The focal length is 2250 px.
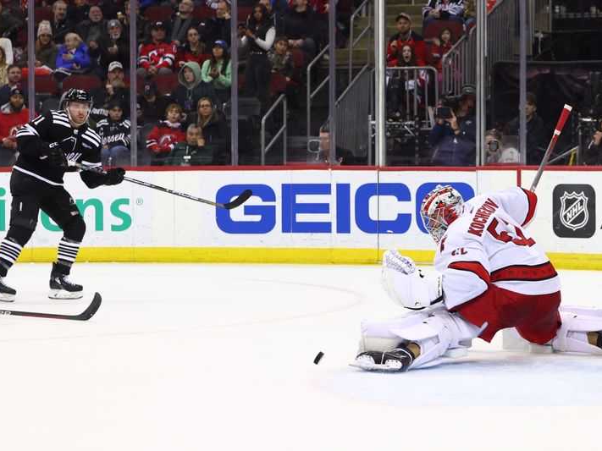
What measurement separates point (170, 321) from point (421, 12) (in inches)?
386

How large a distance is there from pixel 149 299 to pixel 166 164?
5.81 meters

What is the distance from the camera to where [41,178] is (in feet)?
43.6

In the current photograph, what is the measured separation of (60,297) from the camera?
1362 cm

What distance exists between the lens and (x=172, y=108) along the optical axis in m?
20.0

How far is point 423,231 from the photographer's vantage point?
18513 mm

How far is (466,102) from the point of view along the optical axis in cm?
1889

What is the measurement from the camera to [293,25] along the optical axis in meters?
20.4

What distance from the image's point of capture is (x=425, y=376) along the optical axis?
812 cm

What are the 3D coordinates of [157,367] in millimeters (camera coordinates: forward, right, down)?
(8712, -557, 550)

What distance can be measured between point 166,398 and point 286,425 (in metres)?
0.95

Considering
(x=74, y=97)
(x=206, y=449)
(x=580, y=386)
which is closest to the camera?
(x=206, y=449)

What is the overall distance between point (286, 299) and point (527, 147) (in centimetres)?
482

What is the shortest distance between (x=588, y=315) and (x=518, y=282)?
770 millimetres

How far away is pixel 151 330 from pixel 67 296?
2.79 metres

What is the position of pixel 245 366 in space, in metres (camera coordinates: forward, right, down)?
(8.72, -0.21, 0.55)

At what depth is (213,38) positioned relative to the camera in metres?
20.3

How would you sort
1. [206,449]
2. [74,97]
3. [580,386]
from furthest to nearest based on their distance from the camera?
[74,97]
[580,386]
[206,449]

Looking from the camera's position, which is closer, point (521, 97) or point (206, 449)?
point (206, 449)

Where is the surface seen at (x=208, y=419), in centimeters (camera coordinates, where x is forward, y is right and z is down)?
(675, -28, 58)

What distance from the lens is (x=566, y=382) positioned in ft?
25.9

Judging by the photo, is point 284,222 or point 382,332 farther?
point 284,222

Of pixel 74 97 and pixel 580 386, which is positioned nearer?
pixel 580 386
